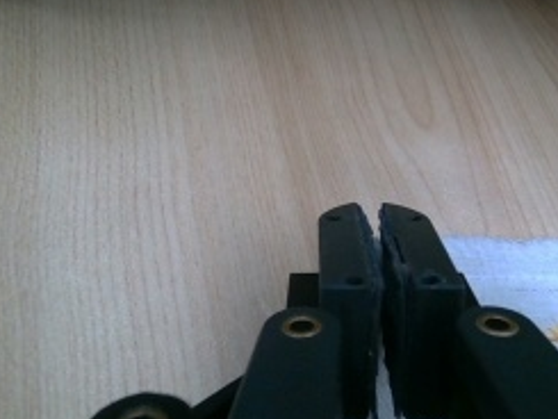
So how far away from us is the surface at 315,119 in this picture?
140 millimetres.
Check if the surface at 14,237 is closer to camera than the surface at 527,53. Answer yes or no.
Yes.
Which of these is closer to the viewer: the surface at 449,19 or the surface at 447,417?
The surface at 447,417.
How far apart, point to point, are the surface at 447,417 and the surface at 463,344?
17 millimetres.
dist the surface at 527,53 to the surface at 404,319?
125 millimetres.
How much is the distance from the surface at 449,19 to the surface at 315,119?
65 millimetres.
